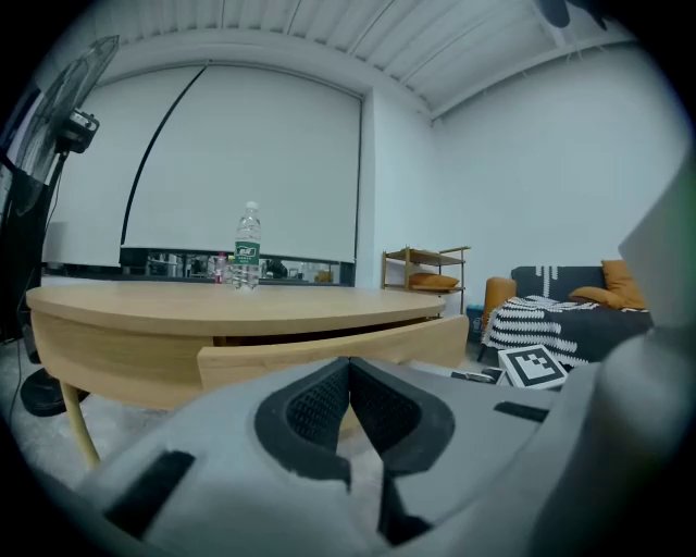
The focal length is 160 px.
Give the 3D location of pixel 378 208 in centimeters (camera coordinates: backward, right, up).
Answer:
(-118.2, 22.9, 53.3)

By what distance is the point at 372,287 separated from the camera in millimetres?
1170

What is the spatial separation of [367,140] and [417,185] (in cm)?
63.7

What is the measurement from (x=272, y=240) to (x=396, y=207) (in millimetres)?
993

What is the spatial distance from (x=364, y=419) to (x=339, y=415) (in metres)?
0.02

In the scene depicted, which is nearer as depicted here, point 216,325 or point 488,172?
point 216,325

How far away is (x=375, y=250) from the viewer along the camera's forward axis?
1.17m

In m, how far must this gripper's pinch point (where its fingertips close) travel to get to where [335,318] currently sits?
0.07

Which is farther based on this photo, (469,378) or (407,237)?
(407,237)

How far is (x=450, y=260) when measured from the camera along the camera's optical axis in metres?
1.16

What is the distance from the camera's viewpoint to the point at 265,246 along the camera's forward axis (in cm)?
102.5

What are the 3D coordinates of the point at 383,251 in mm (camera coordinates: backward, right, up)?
(-1174, 252, 194)

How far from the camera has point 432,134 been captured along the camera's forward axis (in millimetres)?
1620

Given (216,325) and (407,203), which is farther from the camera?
(407,203)

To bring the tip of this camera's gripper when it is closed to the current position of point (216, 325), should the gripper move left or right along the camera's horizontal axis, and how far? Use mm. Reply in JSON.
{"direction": "left", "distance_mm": 129}

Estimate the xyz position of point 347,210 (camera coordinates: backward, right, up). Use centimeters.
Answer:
(-130.1, -1.1, 56.2)

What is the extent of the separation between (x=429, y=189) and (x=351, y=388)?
1.90m

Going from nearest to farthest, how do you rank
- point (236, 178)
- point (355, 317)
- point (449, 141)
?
point (355, 317)
point (236, 178)
point (449, 141)

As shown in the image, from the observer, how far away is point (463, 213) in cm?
152.5

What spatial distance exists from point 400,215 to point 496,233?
99.9 centimetres

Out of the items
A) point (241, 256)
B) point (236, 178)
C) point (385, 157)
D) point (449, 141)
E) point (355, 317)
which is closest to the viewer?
point (355, 317)

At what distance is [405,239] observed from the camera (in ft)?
4.29

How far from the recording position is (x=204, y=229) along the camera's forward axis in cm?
83.3

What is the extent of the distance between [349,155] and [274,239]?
1.04 meters

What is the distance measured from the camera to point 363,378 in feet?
0.29

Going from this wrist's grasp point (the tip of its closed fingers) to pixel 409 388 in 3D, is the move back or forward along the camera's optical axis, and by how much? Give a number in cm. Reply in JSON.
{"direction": "back", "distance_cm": 4.4}

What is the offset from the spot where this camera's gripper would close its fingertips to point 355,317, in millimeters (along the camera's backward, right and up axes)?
(-81, -1, 7)
